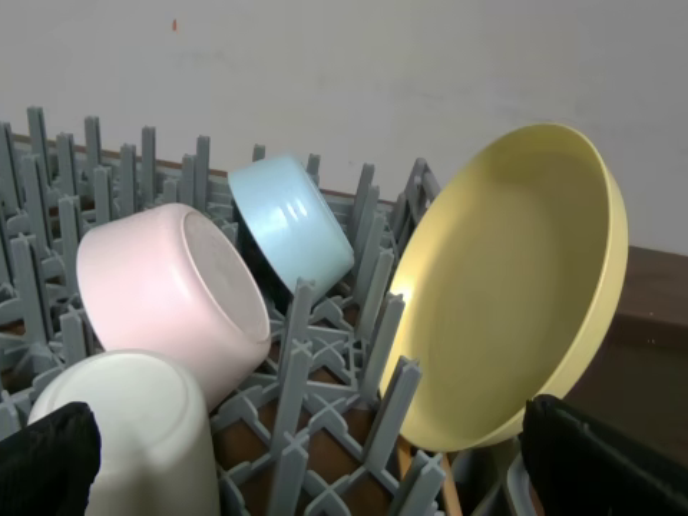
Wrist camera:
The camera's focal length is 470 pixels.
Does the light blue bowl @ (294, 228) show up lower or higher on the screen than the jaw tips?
In the camera image, the light blue bowl @ (294, 228) appears higher than the jaw tips.
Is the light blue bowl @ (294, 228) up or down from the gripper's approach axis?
It's down in the gripper's frame.
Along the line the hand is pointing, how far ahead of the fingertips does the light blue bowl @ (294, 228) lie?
Around 0.213 m forward.
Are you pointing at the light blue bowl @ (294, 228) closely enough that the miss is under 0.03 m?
no
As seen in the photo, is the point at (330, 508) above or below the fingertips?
In the photo, the point at (330, 508) is below the fingertips.
